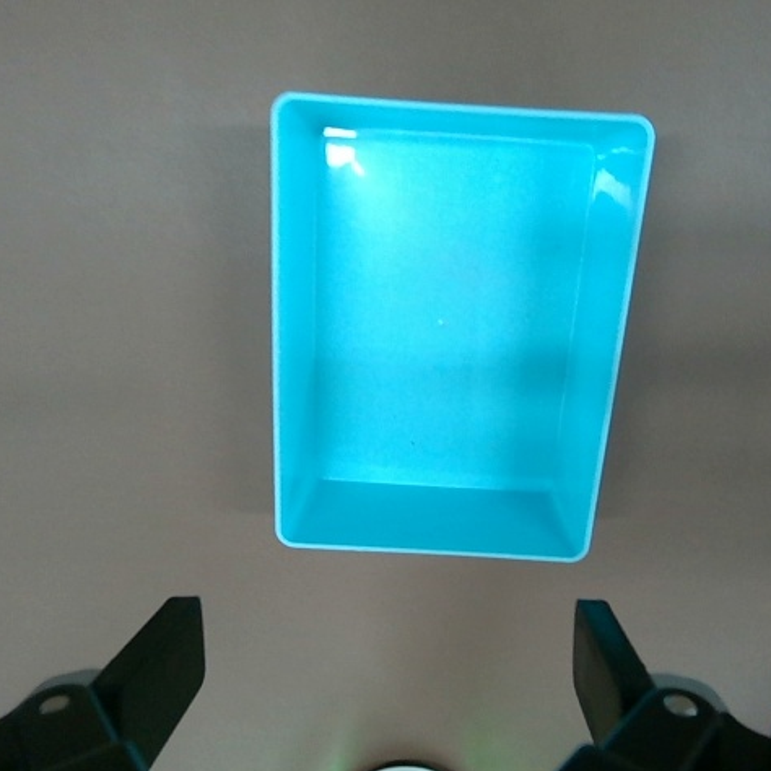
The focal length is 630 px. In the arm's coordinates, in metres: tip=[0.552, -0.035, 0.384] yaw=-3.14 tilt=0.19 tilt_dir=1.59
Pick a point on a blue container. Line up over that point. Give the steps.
Blue container: pixel (457, 239)
Going straight down, the gripper lands at: (413, 345)
Error right in the picture ≈ 0.038 m
Error up in the picture ≈ 0.088 m
Picture right, in the arm's axes = (cos(yaw), sin(yaw)) = (cos(-3.14), sin(-3.14)) = (-1.000, -0.002)
Picture up, in the arm's axes = (-sin(yaw), cos(yaw)) = (0.002, -1.000)
Move = error right × picture right + error up × picture up = 0.038 × (-1.000, -0.002) + 0.088 × (0.002, -1.000) = (-0.038, -0.088) m
Goal = tip + move = (0.552, -0.035) + (-0.038, -0.088) = (0.514, -0.123) m
Length of the move = √((-0.038)² + (-0.088)²) = 0.096 m
Lined up before the move (within 0.02 m)? 0.096 ≥ 0.02, so no
